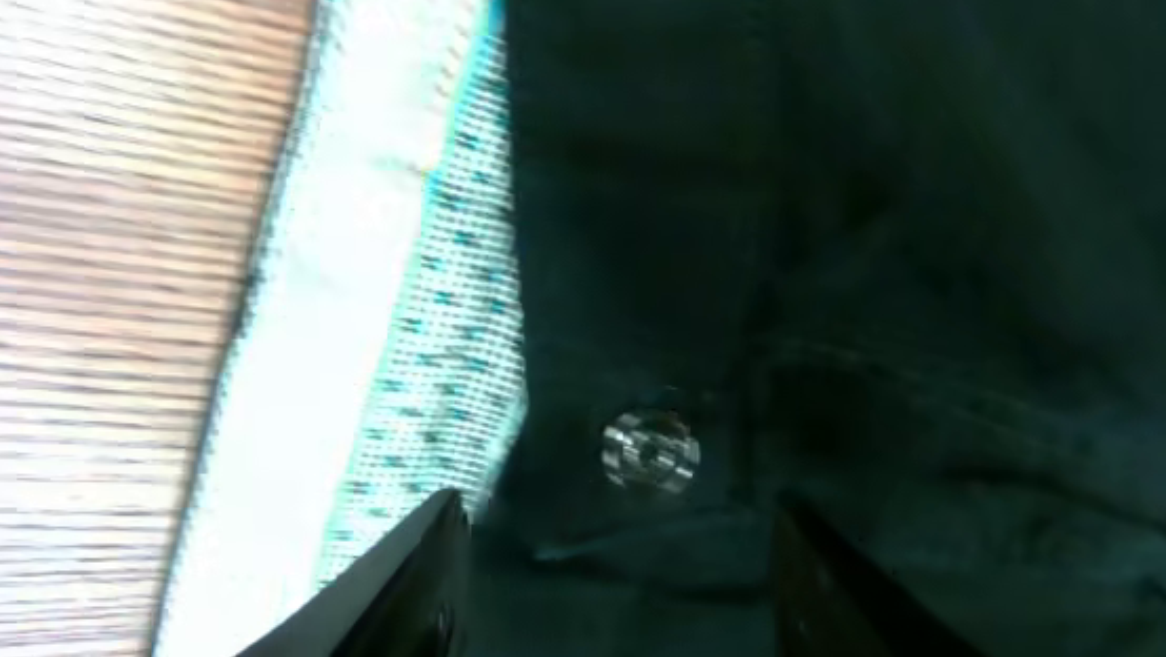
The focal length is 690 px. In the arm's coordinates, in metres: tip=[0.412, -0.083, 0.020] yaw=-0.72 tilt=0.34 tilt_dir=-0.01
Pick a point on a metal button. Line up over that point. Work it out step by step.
Metal button: at (653, 455)
Where the gripper would land: (578, 434)
Error right in the picture ≈ 0.014 m
Error up in the picture ≈ -0.005 m
Picture right, in the arm's axes = (cos(yaw), sin(yaw)) = (cos(-0.72), sin(-0.72)) = (0.752, -0.659)
Picture up, in the arm's axes = (-sin(yaw), cos(yaw)) = (0.659, 0.752)
Move = error right * picture right + error up * picture up = 0.014 * (0.752, -0.659) + (-0.005) * (0.659, 0.752) = (0.007, -0.013) m
Goal = tip + move = (0.412, -0.083) + (0.007, -0.013) = (0.419, -0.096) m
Length of the move = sqrt(0.007^2 + (-0.013)^2) = 0.015 m
Already lined up (within 0.02 m)? 0.015 < 0.02, so yes
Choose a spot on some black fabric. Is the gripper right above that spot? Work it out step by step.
Black fabric: at (906, 121)
Where the gripper would land: (578, 434)
Error right in the picture ≈ 0.062 m
Error up in the picture ≈ 0.054 m
Picture right, in the arm's axes = (cos(yaw), sin(yaw)) = (cos(-0.72), sin(-0.72)) = (0.752, -0.659)
Picture up, in the arm's axes = (-sin(yaw), cos(yaw)) = (0.659, 0.752)
Move = error right * picture right + error up * picture up = 0.062 * (0.752, -0.659) + 0.054 * (0.659, 0.752) = (0.082, 0.000) m
Goal = tip + move = (0.412, -0.083) + (0.082, 0.000) = (0.494, -0.083) m
Length of the move = sqrt(0.082^2 + 0.000^2) = 0.082 m
Lined up (within 0.02 m)? 0.082 >= 0.02, so no
